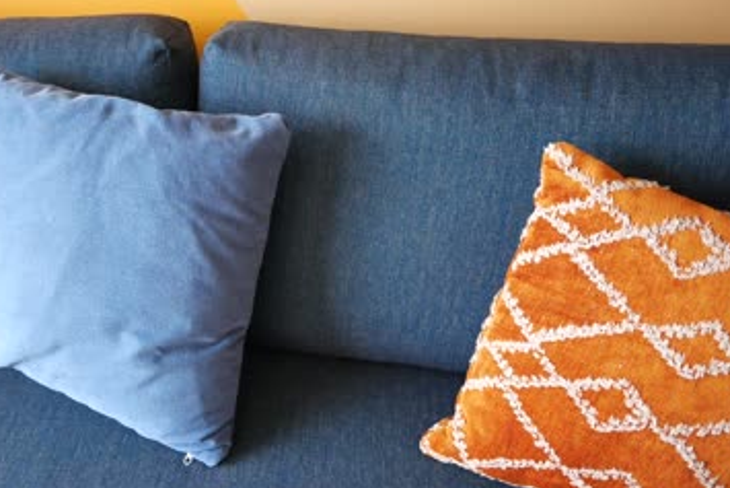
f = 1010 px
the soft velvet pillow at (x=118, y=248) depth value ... 1.24 m.
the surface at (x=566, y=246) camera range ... 1.18 m.
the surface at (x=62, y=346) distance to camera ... 1.29 m.
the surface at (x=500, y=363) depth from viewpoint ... 1.22 m.
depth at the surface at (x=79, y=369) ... 1.30 m.
